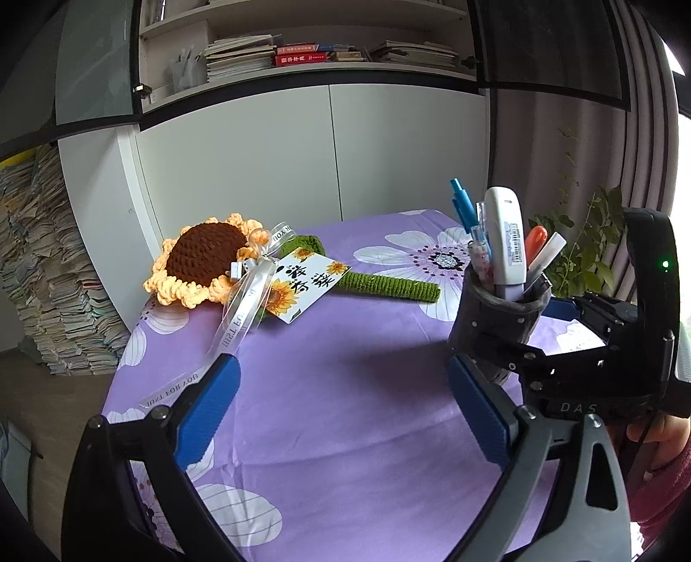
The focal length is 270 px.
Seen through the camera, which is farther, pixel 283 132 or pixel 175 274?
pixel 283 132

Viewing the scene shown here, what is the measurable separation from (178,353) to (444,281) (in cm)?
34.6

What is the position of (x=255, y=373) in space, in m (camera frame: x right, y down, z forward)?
(-0.088, 0.087, 0.234)

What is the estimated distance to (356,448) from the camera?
0.558ft

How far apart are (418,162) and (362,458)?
2.471ft

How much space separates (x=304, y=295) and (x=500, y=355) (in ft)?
0.676

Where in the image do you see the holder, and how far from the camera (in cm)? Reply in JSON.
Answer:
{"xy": [501, 311], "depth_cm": 14.9}

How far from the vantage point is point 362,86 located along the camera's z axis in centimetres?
54.8

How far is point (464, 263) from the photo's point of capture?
0.370 m

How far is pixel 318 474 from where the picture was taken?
0.153 m

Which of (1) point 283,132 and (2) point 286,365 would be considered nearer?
(2) point 286,365

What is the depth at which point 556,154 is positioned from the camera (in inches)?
20.31

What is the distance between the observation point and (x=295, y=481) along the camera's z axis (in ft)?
0.487

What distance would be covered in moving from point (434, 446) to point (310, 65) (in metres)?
0.760

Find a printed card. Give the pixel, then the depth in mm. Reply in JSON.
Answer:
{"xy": [302, 285], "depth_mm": 301}

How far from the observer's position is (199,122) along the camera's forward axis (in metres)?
0.485

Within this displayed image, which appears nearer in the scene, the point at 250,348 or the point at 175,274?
the point at 250,348

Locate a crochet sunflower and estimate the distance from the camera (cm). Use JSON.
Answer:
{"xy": [207, 260], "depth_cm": 31.5}

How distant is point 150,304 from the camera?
1.108 feet

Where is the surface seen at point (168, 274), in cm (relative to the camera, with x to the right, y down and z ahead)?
(-25.3, -1.2, 31.5)
